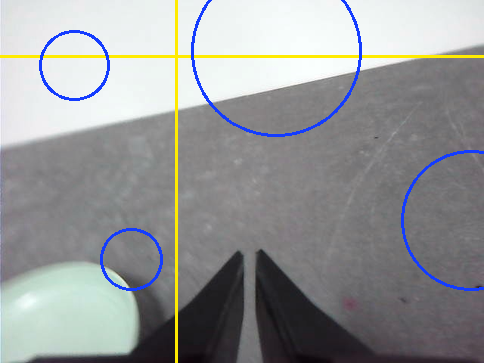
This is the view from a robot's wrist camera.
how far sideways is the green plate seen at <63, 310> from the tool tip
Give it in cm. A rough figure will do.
Left by 17 centimeters
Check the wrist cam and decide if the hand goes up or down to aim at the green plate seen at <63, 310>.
Down
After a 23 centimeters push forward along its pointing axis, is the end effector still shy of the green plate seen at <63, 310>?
No
